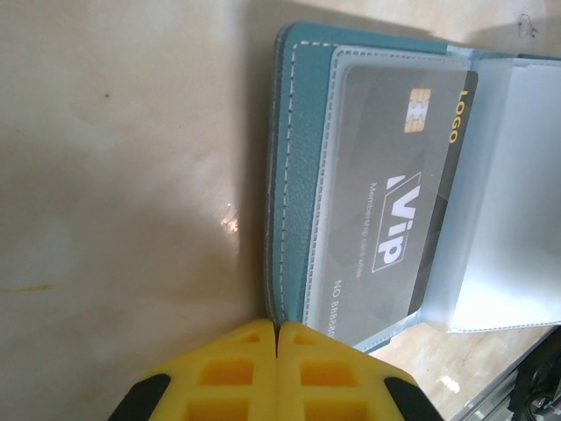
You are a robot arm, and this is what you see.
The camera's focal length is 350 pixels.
The card holder at [294, 175] sits 74 millimetres from the camera.
A string stretched from the card holder at [294, 175] to pixel [422, 310] would measure 89 millimetres.
Of pixel [120, 109] and pixel [422, 310], the more remote from the camera is pixel [422, 310].
Compared with pixel [249, 260], pixel [458, 281] is farther from the lens by 33 millimetres.
The estimated depth of pixel [524, 405] from the camera is 273 millimetres.
distance from pixel [249, 260] to pixel [240, 152] is roughly 28 millimetres
